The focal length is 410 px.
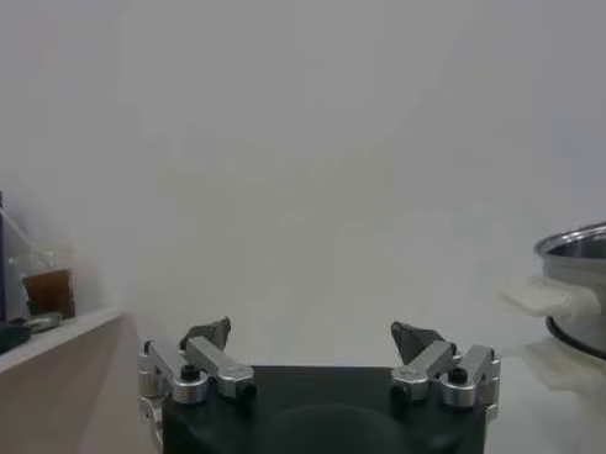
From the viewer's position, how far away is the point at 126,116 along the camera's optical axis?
0.720 meters

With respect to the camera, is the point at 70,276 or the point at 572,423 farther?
the point at 70,276

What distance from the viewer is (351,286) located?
2.248ft

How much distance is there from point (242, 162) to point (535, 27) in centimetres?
51.6

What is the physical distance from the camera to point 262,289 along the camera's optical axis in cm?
70.1

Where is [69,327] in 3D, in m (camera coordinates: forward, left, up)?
(0.614, 0.360, -0.155)

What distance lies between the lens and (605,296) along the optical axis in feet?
0.931

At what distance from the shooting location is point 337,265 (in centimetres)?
68.7

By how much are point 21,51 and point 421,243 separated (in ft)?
2.617

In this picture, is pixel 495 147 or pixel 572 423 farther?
pixel 495 147

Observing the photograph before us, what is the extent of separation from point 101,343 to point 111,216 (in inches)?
9.22

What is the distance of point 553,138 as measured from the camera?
649 millimetres

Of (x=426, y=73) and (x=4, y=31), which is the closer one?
(x=426, y=73)

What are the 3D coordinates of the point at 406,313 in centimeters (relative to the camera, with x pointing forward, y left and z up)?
(67.7, -17.1, -14.4)

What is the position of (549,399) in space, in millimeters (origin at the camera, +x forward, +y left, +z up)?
(517, -314, -219)

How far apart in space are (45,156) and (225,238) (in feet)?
1.226

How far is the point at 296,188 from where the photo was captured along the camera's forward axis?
0.691 meters

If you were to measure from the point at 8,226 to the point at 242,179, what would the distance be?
0.447 m

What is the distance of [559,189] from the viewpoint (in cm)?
64.8

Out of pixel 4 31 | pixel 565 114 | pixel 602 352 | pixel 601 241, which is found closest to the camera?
pixel 602 352

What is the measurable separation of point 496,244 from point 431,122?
22.4 cm

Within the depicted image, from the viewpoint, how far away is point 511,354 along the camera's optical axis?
2.148ft

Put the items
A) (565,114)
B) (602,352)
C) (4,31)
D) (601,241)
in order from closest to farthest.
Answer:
1. (602,352)
2. (601,241)
3. (565,114)
4. (4,31)
